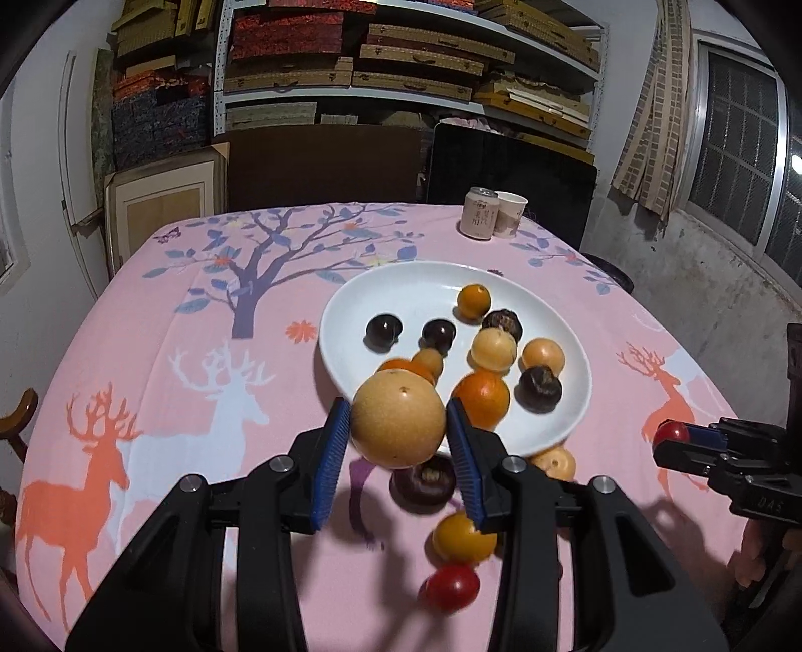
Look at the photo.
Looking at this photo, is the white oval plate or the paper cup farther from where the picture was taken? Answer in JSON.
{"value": "paper cup"}
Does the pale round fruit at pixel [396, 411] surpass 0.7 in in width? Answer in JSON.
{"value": true}
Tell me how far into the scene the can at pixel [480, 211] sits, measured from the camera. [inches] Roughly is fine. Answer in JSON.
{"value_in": 20}
